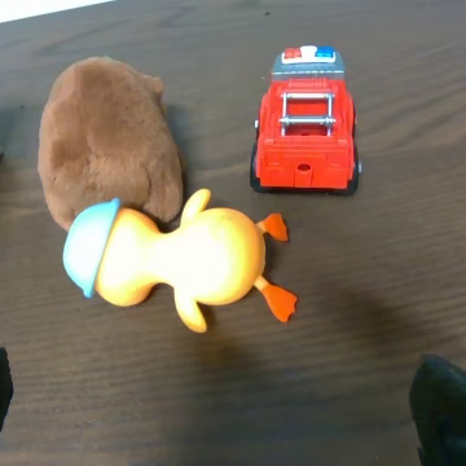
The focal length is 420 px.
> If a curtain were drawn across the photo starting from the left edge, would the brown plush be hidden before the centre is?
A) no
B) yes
B)
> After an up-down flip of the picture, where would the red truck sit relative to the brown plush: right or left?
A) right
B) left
A)
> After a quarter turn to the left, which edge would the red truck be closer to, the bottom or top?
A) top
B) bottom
A)
